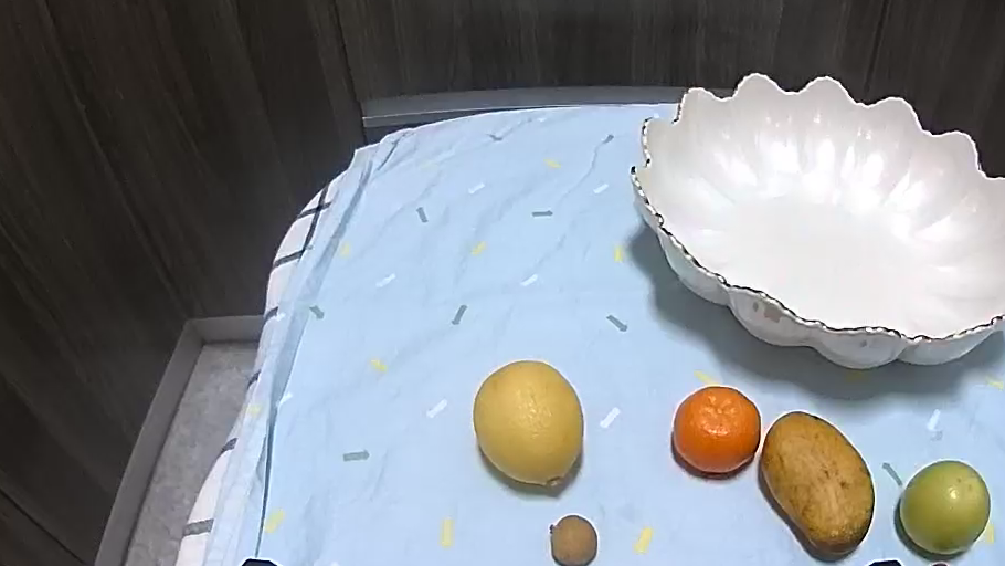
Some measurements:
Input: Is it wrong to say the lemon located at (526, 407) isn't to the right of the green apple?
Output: no
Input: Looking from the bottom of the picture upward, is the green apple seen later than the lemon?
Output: no
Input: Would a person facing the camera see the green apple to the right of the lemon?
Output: no
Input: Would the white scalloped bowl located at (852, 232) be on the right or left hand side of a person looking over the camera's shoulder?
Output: right
